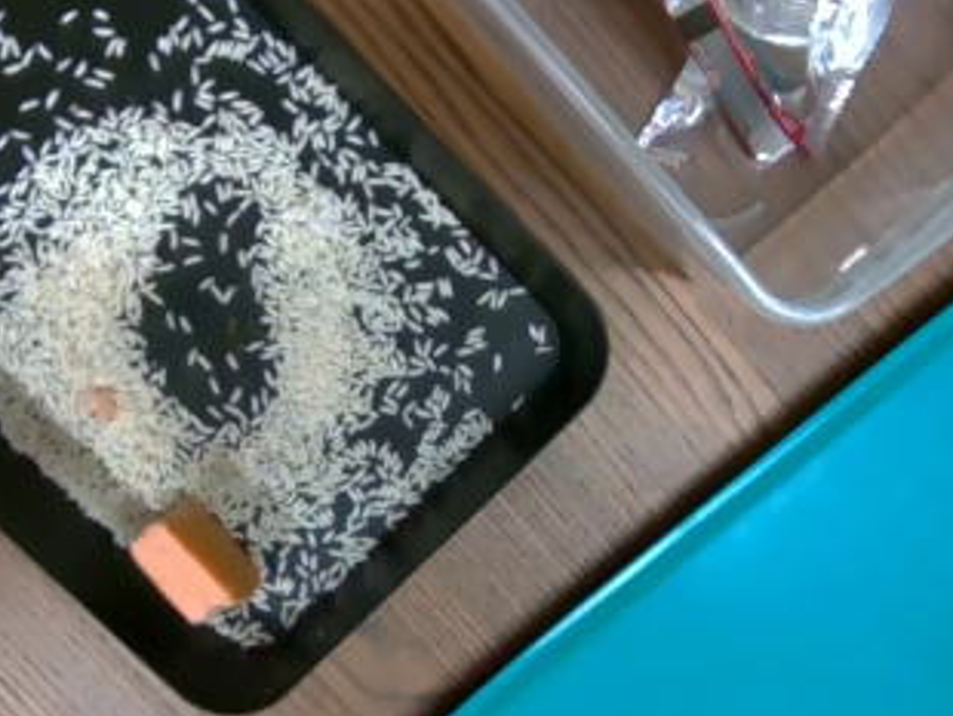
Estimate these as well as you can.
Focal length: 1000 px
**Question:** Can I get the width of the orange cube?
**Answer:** Approximately 3.6 centimetres.

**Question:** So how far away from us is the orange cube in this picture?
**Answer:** About 32.3 centimetres.

